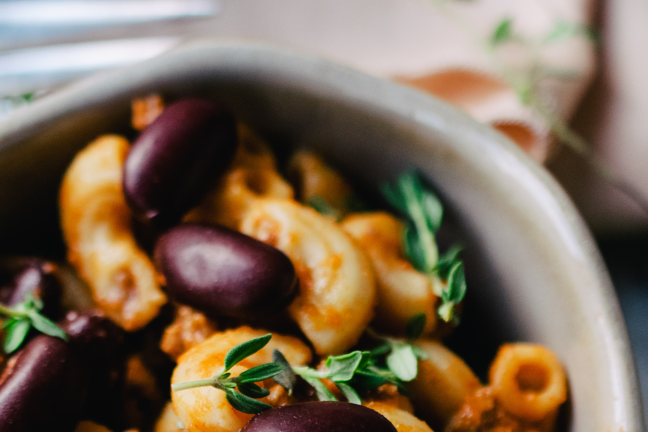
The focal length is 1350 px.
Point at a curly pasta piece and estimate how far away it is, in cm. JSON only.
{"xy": [304, 244], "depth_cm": 15.9}
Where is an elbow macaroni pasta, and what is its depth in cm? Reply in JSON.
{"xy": [107, 235], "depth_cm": 16.8}
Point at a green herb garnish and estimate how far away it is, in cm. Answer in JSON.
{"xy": [427, 241], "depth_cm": 17.1}
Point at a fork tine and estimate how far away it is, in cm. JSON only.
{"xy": [46, 16], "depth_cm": 22.5}
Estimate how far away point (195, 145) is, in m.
0.16
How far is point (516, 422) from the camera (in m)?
0.16
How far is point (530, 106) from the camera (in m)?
0.20
